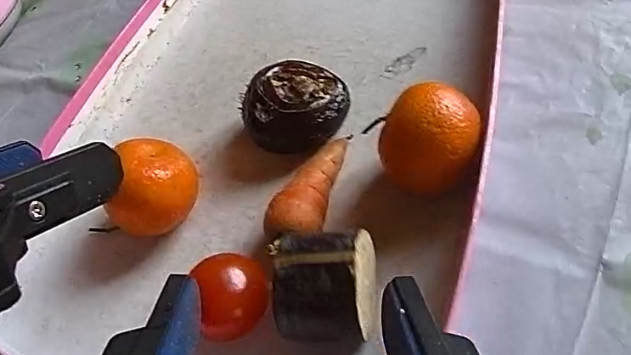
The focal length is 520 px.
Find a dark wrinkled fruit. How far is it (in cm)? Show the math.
Pixel: (294, 104)
Edges: (242, 107), (348, 107)
Apparent size = 348 − 242 = 106 px
True size ≈ 4.3 cm
Distance = focal length × true size ÷ apparent size = 520 × 4.3 ÷ 106 = 21.1 cm
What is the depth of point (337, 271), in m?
0.143
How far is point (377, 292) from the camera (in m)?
0.170
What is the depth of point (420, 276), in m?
0.170
